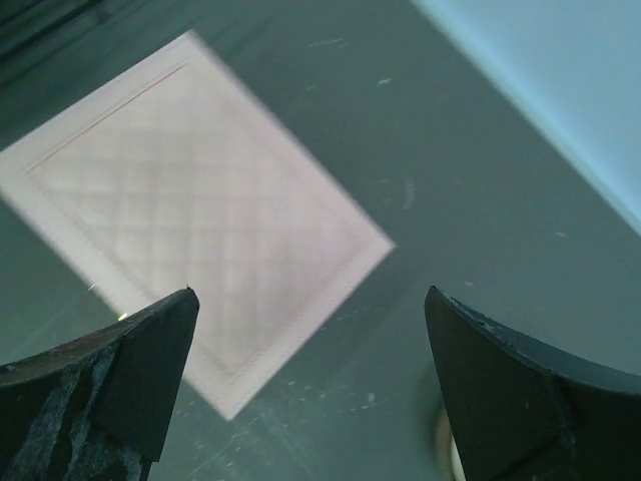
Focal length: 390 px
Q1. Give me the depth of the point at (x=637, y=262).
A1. around 50.0 cm

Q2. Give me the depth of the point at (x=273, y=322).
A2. around 27.2 cm

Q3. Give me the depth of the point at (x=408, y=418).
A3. around 39.2 cm

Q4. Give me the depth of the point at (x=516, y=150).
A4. around 48.5 cm

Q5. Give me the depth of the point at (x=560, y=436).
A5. around 6.9 cm

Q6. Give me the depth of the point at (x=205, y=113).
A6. around 28.9 cm

